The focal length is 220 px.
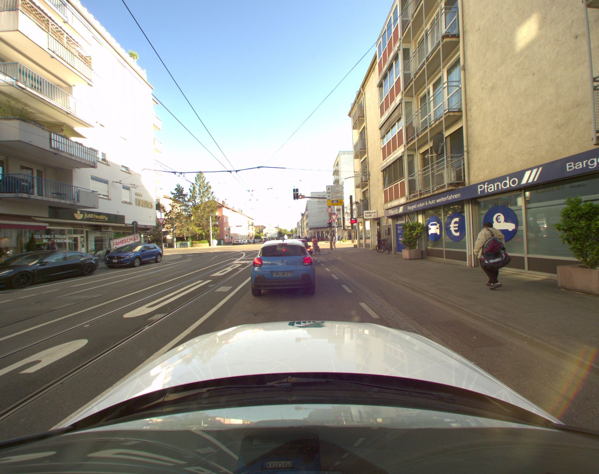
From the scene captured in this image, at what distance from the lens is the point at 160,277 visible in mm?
9693

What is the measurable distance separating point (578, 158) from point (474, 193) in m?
2.75

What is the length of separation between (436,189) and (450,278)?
4301 mm

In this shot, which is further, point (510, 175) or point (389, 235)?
point (389, 235)

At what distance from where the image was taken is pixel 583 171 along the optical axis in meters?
4.67

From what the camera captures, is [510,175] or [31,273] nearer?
[510,175]

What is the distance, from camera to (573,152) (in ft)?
17.1

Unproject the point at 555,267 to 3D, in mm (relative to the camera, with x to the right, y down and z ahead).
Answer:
(5495, 680, 4886)

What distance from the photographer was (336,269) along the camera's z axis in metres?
10.8

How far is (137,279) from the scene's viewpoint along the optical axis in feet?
30.5

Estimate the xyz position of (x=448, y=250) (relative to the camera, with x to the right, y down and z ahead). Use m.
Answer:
(6.28, 0.65, 9.74)

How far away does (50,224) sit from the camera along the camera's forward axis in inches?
566

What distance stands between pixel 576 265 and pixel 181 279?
1148 cm

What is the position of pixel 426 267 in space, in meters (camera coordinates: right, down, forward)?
(4.68, 1.20, 8.51)

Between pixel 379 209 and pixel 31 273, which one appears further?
pixel 379 209

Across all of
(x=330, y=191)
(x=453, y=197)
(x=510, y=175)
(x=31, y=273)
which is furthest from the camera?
(x=330, y=191)

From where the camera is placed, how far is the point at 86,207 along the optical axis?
1470 cm

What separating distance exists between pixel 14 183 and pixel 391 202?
19.8m

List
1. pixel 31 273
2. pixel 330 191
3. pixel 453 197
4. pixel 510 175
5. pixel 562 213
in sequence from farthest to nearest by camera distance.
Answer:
pixel 330 191, pixel 31 273, pixel 453 197, pixel 510 175, pixel 562 213

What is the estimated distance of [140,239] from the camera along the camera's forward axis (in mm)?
23773

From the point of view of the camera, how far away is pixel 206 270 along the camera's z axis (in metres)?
11.3

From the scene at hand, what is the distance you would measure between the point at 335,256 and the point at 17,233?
19268 millimetres

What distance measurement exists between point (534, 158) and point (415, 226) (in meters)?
5.59
